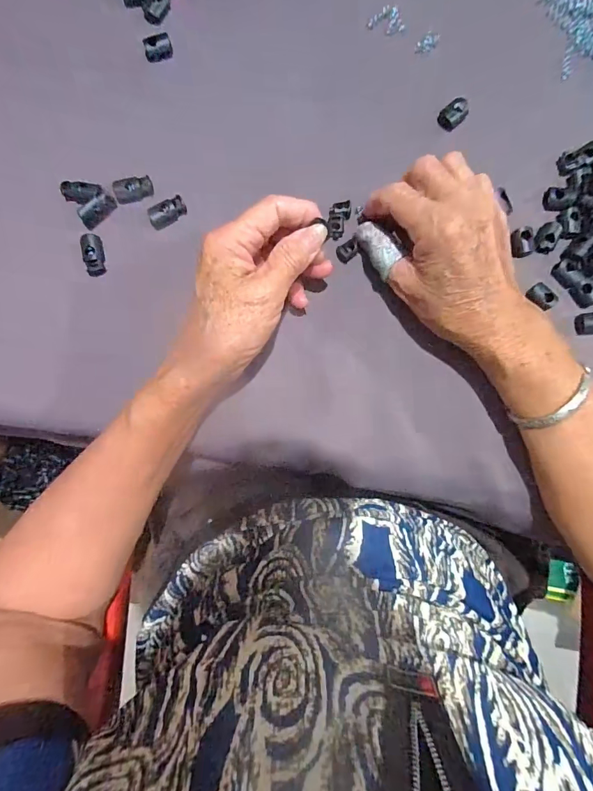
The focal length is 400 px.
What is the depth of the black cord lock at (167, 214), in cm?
30.3
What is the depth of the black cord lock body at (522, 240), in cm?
30.4
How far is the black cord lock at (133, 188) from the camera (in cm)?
30.0
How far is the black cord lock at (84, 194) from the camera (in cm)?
30.0
